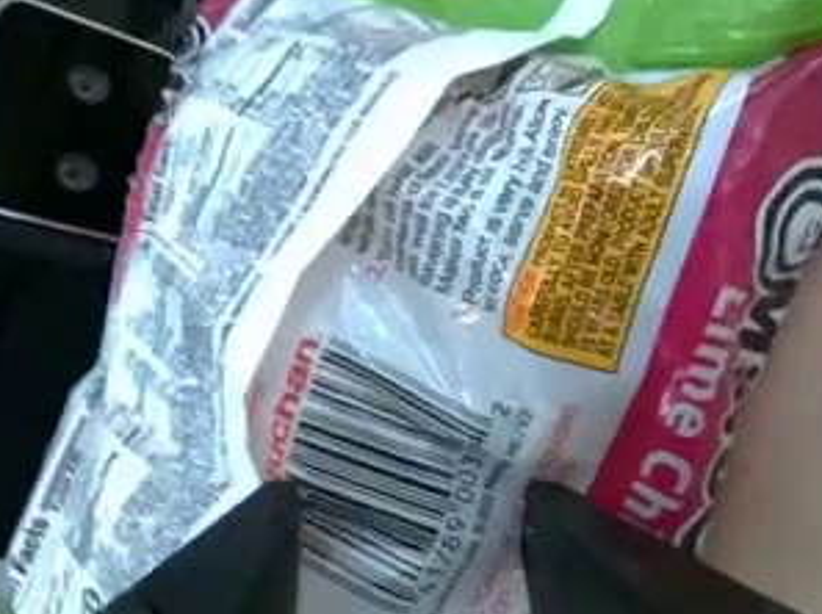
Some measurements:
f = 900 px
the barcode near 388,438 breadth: 1.9 cm
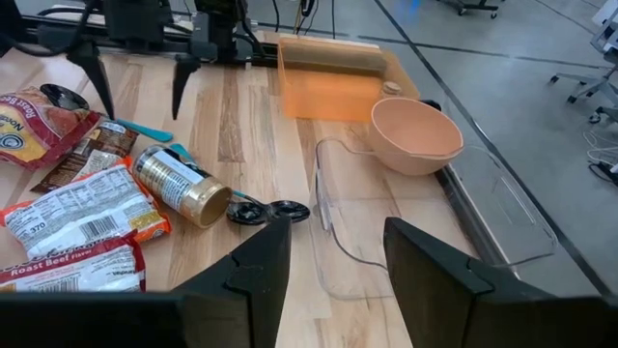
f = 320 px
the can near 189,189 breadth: 5.8 cm
